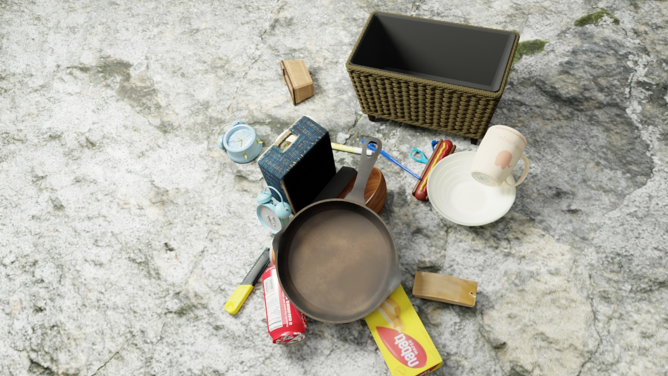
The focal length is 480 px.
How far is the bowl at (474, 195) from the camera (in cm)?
100.2
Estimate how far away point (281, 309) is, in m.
0.899
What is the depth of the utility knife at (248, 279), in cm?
100.3
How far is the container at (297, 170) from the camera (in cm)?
101.8
